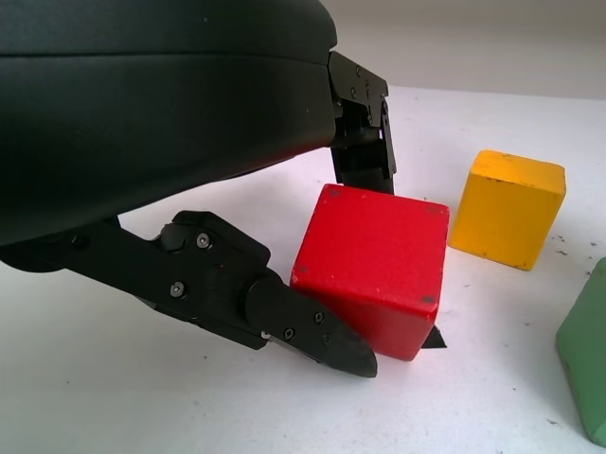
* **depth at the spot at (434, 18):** 0.358 m
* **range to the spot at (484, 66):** 0.352 m
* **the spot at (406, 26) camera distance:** 0.362 m
